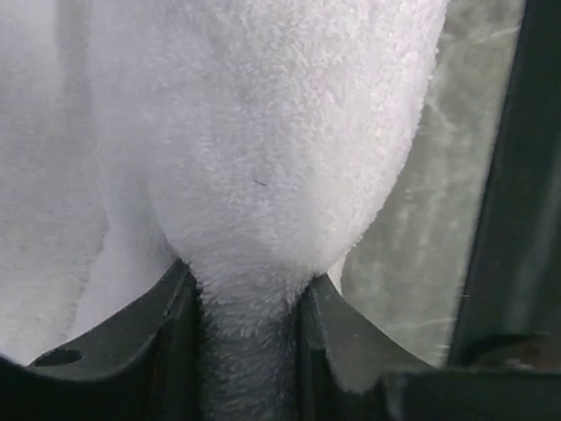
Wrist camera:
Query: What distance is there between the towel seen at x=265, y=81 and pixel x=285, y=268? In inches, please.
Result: 1.7in.
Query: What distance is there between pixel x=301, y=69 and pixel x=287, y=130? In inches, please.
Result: 0.5in.
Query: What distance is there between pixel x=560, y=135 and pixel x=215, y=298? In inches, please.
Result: 9.5in.
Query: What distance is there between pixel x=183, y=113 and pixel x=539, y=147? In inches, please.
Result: 8.9in.
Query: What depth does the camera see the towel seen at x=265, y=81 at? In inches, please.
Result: 4.6in.
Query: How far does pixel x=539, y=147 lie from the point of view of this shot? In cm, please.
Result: 27.8cm.
